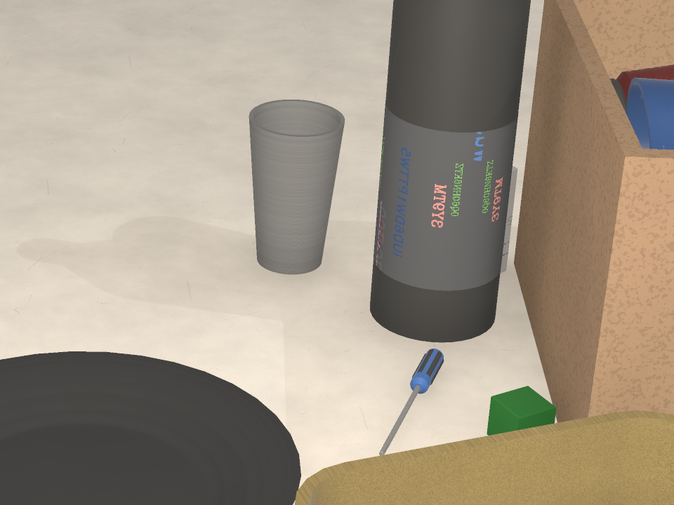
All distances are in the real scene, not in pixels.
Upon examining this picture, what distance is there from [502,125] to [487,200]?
52 millimetres

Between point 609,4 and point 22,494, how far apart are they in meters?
0.522

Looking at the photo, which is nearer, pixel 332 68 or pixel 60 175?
pixel 60 175

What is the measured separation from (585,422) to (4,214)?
54.8 cm

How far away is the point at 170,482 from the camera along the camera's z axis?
1.080 meters

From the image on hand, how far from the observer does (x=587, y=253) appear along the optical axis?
43.09 inches

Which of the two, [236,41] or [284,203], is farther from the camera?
[236,41]

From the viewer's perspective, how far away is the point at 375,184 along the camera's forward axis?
1.480m

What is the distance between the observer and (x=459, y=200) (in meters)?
1.208

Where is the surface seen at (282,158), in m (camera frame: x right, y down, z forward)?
(-0.038, -0.065, 1.282)

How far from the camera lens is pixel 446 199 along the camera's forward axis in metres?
1.207

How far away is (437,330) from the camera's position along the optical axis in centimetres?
125.2

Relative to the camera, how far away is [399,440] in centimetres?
114.3

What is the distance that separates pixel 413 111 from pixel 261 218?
0.178 m

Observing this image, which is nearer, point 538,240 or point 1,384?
point 1,384

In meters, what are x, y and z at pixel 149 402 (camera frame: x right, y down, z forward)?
(-0.116, 0.093, 1.144)

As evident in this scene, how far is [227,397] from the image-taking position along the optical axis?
113.6 centimetres

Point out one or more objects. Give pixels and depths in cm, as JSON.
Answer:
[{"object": "cube", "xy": [519, 411], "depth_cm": 112.7}]
